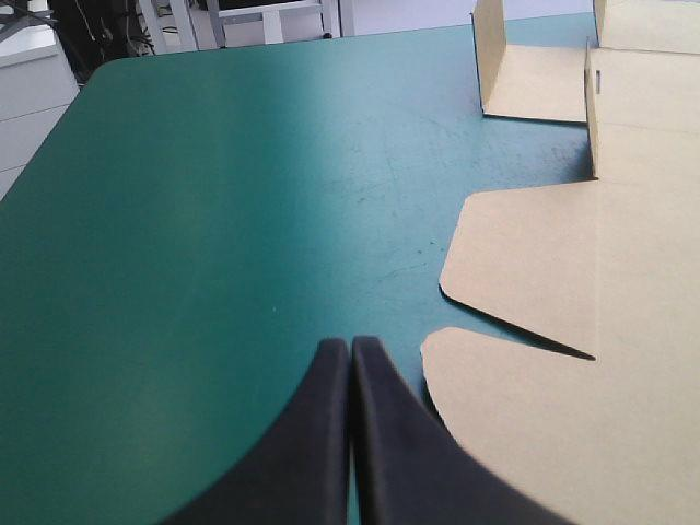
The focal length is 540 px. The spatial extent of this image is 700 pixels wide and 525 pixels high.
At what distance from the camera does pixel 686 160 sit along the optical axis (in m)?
0.445

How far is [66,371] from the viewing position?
33.3cm

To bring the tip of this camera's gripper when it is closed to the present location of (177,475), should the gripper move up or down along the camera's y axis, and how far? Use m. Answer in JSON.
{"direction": "down", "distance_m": 0.091}

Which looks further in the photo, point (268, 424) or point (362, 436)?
point (268, 424)

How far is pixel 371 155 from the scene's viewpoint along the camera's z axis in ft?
1.608

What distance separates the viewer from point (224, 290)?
376 mm

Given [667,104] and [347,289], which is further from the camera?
[667,104]

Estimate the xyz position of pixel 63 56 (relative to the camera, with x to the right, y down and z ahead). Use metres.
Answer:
(-0.637, -0.406, 1.237)

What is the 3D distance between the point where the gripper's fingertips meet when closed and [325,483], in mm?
54

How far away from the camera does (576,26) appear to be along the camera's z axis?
2.197ft

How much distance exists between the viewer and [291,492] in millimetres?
65

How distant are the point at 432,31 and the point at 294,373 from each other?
52.9 cm

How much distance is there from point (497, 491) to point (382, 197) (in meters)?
0.382

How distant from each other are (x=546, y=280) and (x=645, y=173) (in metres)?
0.155

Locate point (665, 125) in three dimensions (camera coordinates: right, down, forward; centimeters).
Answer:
(28.5, -9.8, 48.7)

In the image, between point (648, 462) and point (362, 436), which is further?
point (648, 462)

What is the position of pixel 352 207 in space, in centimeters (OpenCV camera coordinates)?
(0.6, -2.3, 43.4)

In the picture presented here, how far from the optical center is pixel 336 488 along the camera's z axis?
6.6 centimetres

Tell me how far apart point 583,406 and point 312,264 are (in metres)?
0.193

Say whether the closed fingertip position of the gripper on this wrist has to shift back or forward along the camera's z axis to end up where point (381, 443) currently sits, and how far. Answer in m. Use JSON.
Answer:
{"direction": "back", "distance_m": 0.043}

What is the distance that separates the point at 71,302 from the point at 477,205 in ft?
0.997

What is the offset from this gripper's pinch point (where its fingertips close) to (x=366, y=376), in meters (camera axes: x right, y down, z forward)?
(0.002, -0.006, -0.024)

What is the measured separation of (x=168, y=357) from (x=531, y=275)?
0.786 ft

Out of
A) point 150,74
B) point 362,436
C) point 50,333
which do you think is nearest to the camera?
point 362,436

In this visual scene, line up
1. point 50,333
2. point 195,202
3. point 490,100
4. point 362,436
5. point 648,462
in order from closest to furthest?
point 362,436 < point 648,462 < point 50,333 < point 195,202 < point 490,100

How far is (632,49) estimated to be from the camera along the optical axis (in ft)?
1.990

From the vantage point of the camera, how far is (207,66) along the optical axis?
0.663 m
